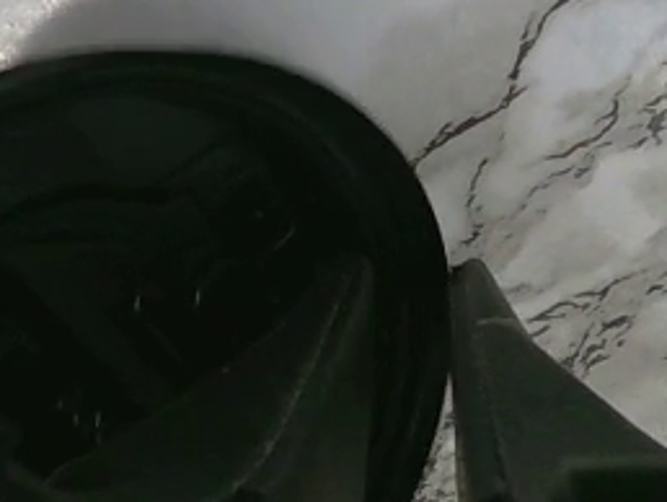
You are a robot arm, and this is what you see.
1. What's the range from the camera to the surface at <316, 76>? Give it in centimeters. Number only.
15.2
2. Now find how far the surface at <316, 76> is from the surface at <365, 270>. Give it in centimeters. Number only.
3.2
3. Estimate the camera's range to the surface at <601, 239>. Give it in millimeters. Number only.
162
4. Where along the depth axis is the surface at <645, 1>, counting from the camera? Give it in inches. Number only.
5.8
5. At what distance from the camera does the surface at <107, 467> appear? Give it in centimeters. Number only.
7.9
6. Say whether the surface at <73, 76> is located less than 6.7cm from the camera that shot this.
No.
